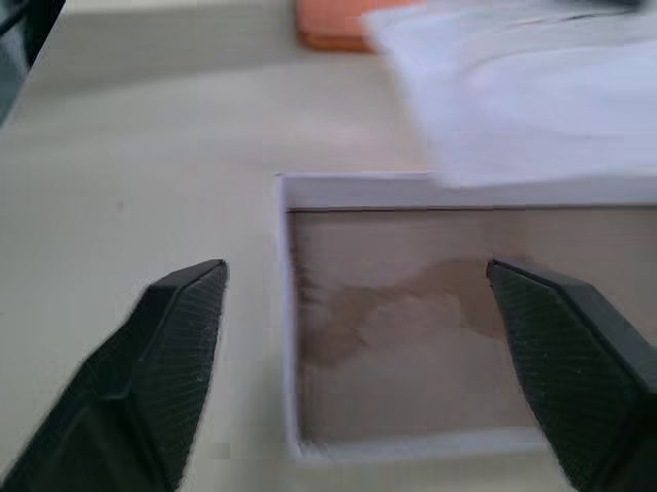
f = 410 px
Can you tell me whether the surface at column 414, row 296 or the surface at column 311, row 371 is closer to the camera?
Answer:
The surface at column 311, row 371.
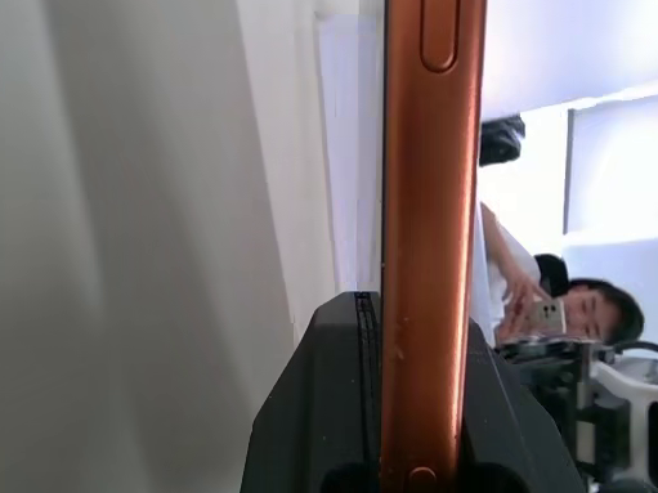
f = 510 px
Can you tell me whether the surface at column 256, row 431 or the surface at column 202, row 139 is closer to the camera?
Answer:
The surface at column 256, row 431.
